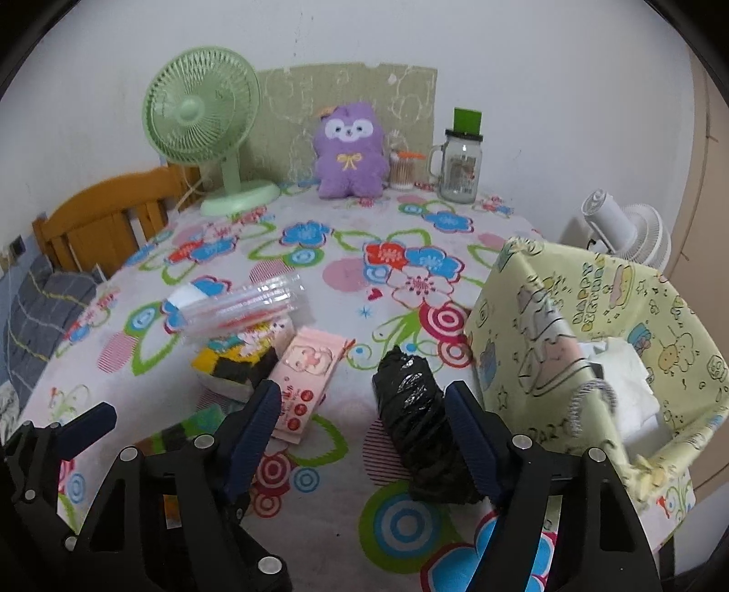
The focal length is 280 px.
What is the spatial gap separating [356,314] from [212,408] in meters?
0.147

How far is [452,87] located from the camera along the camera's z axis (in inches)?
17.56

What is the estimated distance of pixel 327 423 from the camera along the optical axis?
0.567 feet

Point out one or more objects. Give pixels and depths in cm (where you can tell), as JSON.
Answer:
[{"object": "black bag roll", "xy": [422, 427], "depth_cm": 14.2}, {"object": "tablecloth", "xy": [346, 274], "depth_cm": 30.0}, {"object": "yellow fabric bin", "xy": [569, 318]}]

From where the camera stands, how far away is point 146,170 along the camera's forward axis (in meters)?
0.521

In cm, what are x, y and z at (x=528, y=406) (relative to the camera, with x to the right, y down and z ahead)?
(7.9, 4.5, 11.1)

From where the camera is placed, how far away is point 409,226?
1.304ft

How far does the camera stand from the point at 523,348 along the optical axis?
0.124m

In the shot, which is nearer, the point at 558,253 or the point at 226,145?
the point at 558,253

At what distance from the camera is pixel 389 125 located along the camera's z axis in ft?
1.699

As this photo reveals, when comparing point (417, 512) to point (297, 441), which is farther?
point (297, 441)

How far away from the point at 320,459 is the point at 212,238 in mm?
376

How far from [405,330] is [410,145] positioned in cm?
50.6

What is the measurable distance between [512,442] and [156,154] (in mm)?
860

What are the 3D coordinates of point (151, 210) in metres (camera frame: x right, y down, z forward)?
(-0.585, -0.281, 0.576)

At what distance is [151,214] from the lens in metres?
0.583

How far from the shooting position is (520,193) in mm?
604

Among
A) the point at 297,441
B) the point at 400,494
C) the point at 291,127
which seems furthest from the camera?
the point at 291,127
